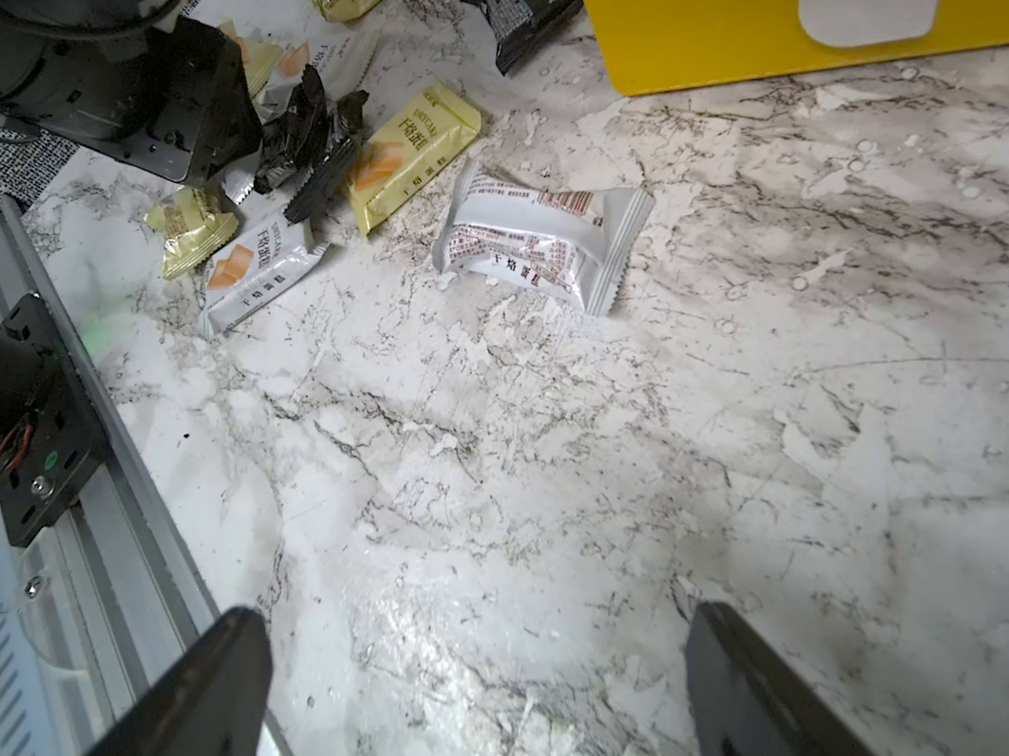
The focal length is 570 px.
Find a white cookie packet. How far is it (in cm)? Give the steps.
Pixel: (538, 239)
Edge pixels: (451, 205), (627, 255)
Span in the image = sqrt((627 - 451)**2 + (255 - 205)**2) = 183 px
Actual span ~ 8.1 cm
Distance = focal length * actual span / span in the image = 570 * 8.1 / 183 = 25.2 cm
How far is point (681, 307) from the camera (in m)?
0.212
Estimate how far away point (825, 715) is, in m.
0.070
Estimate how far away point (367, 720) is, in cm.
19.8
